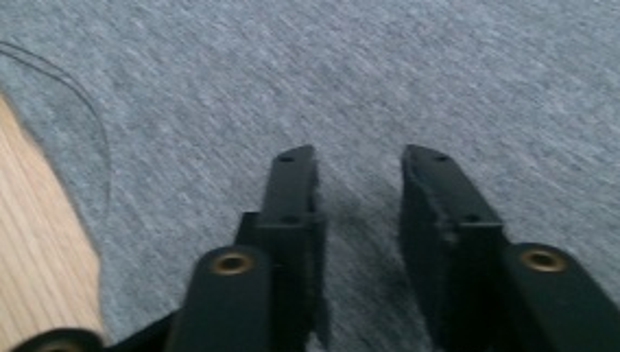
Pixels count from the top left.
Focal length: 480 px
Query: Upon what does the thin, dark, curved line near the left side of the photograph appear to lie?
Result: On the grey, textured surface
Query: Please compare the spot at <612, 97> and the spot at <374, 298> and say which is nearer to the camera.
Result: spot at <374, 298>
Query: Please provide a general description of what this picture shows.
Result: The picture shows the black jaws of a gripper above a grey, fabric-like surface, with a light wood-coloured area at the left edge and a thin dark line near it.
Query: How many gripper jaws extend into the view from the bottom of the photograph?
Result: Two jaws
Query: What is the depth value of the cloth at <350, 22>? Measure in millimetres. Number only.
Result: 162
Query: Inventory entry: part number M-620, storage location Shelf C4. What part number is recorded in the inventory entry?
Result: M-620
Query: What is the depth value of the spot at <118, 49>? Measure in millimetres. Number only.
Result: 162
